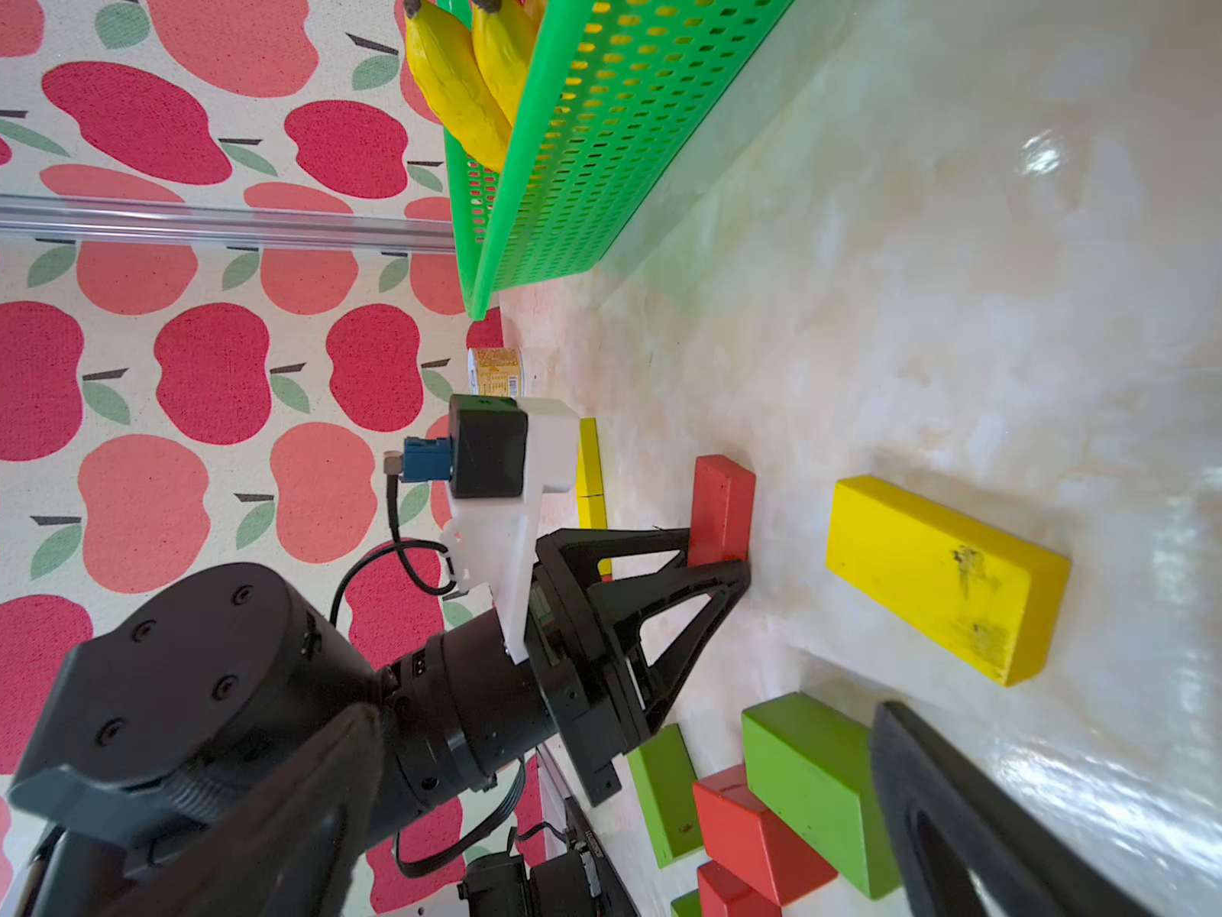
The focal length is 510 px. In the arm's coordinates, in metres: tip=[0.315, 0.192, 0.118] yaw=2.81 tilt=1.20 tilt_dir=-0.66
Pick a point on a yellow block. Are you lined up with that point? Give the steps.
Yellow block: at (974, 584)
Where the gripper would land if it went straight down: (971, 632)
Gap right in the picture ≈ 0.000 m
Gap up in the picture ≈ 0.013 m
Picture right, in the arm's axes = (cos(yaw), sin(yaw)) = (cos(2.81), sin(2.81)) = (-0.946, 0.326)
Picture up, in the arm's axes = (-sin(yaw), cos(yaw)) = (-0.326, -0.946)
Move = gap right × picture right + gap up × picture up = 0.000 × (-0.946, 0.326) + 0.013 × (-0.326, -0.946) = (-0.004, -0.012) m
New position = tip + move = (0.315, 0.192) + (-0.004, -0.012) = (0.311, 0.180) m
Length of the move = √((-0.004)² + (-0.012)²) = 0.013 m
Lined up (within 0.02 m)? 0.013 < 0.02, so yes
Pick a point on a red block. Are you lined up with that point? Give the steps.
Red block: at (724, 485)
Where the gripper would land if it went straight down: (971, 632)
Gap right in the picture ≈ -0.113 m
Gap up in the picture ≈ 0.012 m
Picture right, in the arm's axes = (cos(yaw), sin(yaw)) = (cos(2.81), sin(2.81)) = (-0.946, 0.326)
Picture up, in the arm's axes = (-sin(yaw), cos(yaw)) = (-0.326, -0.946)
Move = gap right × picture right + gap up × picture up = -0.113 × (-0.946, 0.326) + 0.012 × (-0.326, -0.946) = (0.103, -0.048) m
New position = tip + move = (0.315, 0.192) + (0.103, -0.048) = (0.418, 0.144) m
Length of the move = √(0.103² + (-0.048)²) = 0.114 m
Lined up (within 0.02 m)? 0.114 ≥ 0.02, so no
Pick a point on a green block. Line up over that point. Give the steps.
Green block: at (806, 746)
Where the gripper would land if it went straight down: (971, 632)
Gap right in the picture ≈ -0.046 m
Gap up in the picture ≈ -0.060 m
Picture right, in the arm's axes = (cos(yaw), sin(yaw)) = (cos(2.81), sin(2.81)) = (-0.946, 0.326)
Picture up, in the arm's axes = (-sin(yaw), cos(yaw)) = (-0.326, -0.946)
Move = gap right × picture right + gap up × picture up = -0.046 × (-0.946, 0.326) + (-0.060) × (-0.326, -0.946) = (0.063, 0.042) m
New position = tip + move = (0.315, 0.192) + (0.063, 0.042) = (0.378, 0.234) m
Length of the move = √(0.063² + 0.042²) = 0.076 m
Lined up before moving (within 0.02 m)? 0.076 ≥ 0.02, so no
